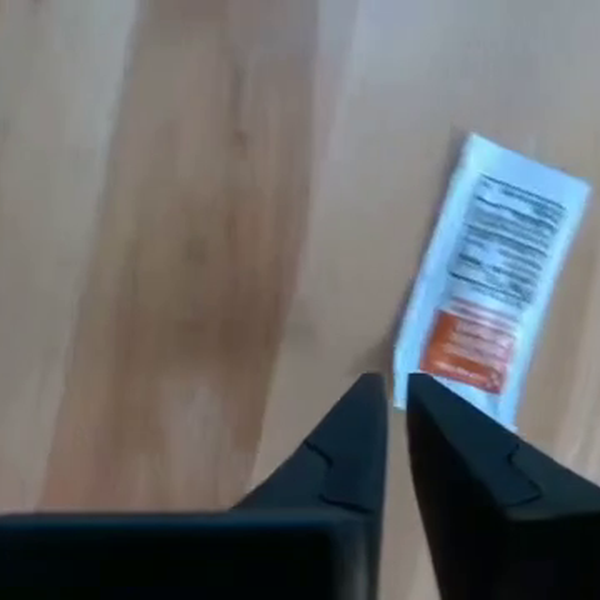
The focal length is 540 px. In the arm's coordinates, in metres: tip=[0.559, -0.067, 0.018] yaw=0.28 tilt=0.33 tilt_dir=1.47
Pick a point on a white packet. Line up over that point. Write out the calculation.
White packet: at (512, 210)
Spot straight below the gripper: (379, 372)
Gap right in the image ≈ 0.032 m
Gap up in the image ≈ 0.039 m
Image right, in the arm's axes = (cos(yaw), sin(yaw)) = (cos(0.28), sin(0.28)) = (0.961, 0.276)
Image up, in the arm's axes = (-sin(yaw), cos(yaw)) = (-0.276, 0.961)
Move = gap right * image right + gap up * image up = 0.032 * (0.961, 0.276) + 0.039 * (-0.276, 0.961) = (0.020, 0.046) m
Target = tip + move = (0.559, -0.067) + (0.020, 0.046) = (0.579, -0.021) m
Length of the move = sqrt(0.020^2 + 0.046^2) = 0.050 m
Lined up before the move (within 0.02 m)? 0.050 >= 0.02, so no
